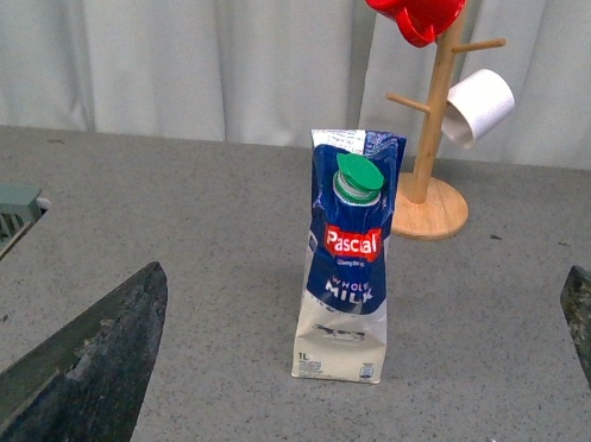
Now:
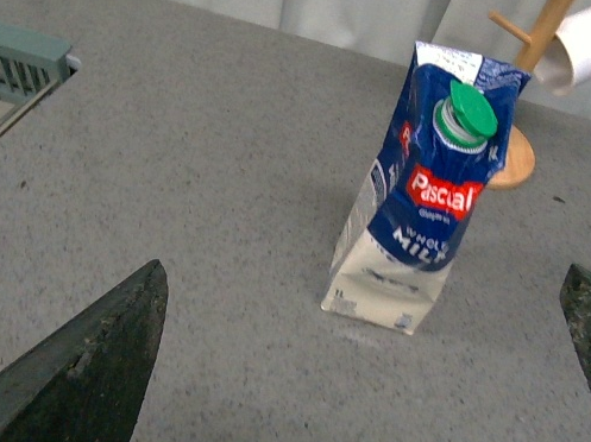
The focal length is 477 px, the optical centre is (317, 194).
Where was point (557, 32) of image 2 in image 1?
[448, 99]
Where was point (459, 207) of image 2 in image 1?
[368, 251]
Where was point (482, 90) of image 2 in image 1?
[369, 156]
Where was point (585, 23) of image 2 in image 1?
[469, 87]
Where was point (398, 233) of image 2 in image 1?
[329, 285]
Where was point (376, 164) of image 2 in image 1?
[311, 235]
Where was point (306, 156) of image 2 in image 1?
[262, 244]
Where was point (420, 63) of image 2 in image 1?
[315, 145]
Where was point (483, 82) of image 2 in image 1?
[370, 150]
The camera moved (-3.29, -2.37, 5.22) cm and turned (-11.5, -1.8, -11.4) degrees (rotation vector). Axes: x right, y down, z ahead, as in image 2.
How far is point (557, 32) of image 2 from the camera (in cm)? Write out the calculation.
In image 1: (448, 99)
Lens distortion: small
With the camera's turn undone = (448, 99) rotated by (11.5, 1.8, 11.4) degrees = (500, 25)
Disparity in x = 500 - 557 = -57 px
Pixels from centre = 500 - 317 = 183 px
Depth = (focal length * move right - pixels from centre * move ahead) / disparity = (477 * (-3.29) - 183 * 5.22) / (-57) = (-1569.33 - 955.26) / (-57) = -2524.59 / (-57) = 44.3 cm
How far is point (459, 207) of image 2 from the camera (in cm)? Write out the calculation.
In image 1: (368, 251)
Lens distortion: small
With the camera's turn undone = (368, 251) rotated by (11.5, 1.8, 11.4) degrees = (380, 166)
Disparity in x = 380 - 459 = -79 px
Pixels from centre = 380 - 317 = 63 px
Depth = (focal length * move right - pixels from centre * move ahead) / disparity = (477 * (-3.29) - 63 * 5.22) / (-79) = (-1569.33 - 328.86) / (-79) = -1898.19 / (-79) = 24.0 cm
